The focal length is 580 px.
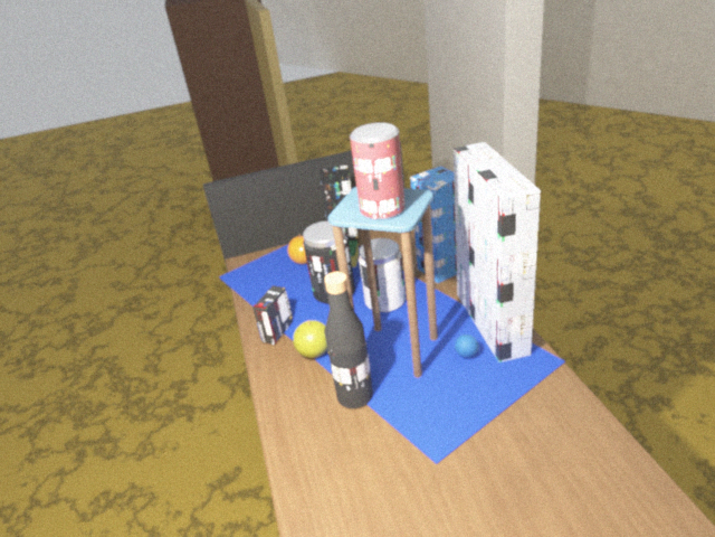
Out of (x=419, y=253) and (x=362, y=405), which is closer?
(x=362, y=405)

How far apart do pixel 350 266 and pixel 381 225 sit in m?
0.334

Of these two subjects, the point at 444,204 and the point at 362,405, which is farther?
the point at 444,204

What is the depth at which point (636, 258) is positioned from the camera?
2.349 metres

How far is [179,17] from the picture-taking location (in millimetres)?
2520

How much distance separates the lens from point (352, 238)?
4.337 feet

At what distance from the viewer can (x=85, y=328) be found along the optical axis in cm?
240.3

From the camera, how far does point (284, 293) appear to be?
3.543ft

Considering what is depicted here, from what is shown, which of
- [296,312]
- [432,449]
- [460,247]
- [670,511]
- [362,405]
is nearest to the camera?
[670,511]

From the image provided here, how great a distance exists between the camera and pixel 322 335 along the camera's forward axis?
1.001m

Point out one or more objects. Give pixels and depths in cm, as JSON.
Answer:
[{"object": "can", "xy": [378, 170], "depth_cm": 77.9}, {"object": "box", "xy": [273, 314], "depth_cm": 105.4}, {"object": "bottle", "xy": [346, 346], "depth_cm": 84.8}]

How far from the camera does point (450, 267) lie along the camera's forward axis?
1180 millimetres

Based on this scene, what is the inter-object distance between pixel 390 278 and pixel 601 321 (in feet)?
4.218

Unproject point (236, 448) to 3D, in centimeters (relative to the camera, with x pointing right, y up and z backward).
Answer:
(-37.1, -54.9, -177.4)

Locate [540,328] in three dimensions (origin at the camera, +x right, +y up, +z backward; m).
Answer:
(0.652, -0.213, -2.067)

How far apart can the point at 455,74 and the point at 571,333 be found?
116.7 cm

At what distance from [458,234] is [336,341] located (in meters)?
0.334

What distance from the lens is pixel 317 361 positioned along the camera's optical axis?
3.355 ft
